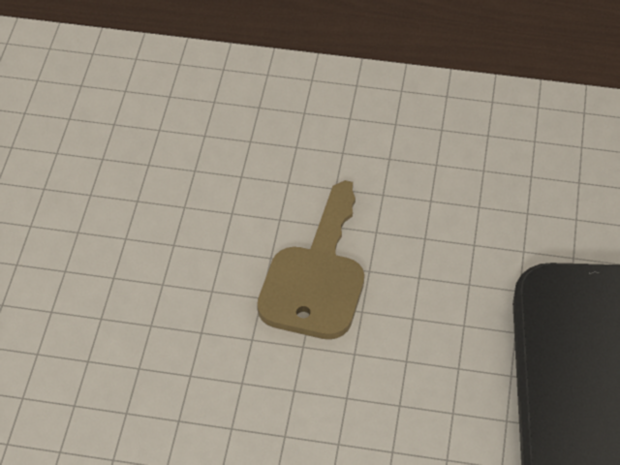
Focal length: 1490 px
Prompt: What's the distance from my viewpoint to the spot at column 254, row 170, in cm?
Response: 44.3 centimeters

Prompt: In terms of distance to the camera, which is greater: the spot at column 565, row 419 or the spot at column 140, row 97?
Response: The spot at column 140, row 97

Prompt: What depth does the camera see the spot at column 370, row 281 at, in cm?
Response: 41.7 centimeters

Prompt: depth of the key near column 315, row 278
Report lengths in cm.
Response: 41.5 centimeters

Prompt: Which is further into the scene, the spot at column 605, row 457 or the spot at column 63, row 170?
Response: The spot at column 63, row 170

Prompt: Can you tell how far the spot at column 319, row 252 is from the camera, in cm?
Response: 42.0 centimeters

